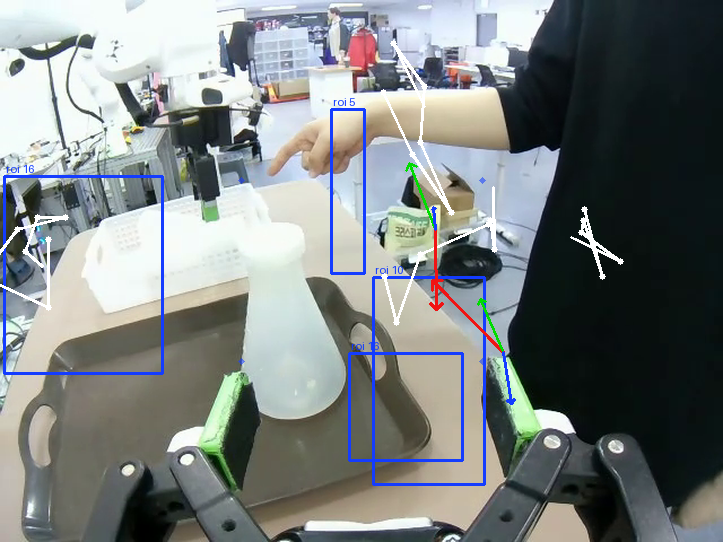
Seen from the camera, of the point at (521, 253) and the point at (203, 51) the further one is the point at (521, 253).
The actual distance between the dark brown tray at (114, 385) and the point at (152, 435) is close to 10 cm.
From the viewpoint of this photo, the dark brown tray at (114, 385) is 40 cm away.
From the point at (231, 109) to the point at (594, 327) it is 50 cm.
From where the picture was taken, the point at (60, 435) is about 33 cm away.
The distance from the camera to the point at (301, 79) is 566 cm.
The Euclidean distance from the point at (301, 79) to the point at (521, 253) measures 481 cm.
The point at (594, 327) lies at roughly 33 cm from the camera.
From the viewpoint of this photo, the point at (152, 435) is 35 cm away.
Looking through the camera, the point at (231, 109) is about 50 cm away.
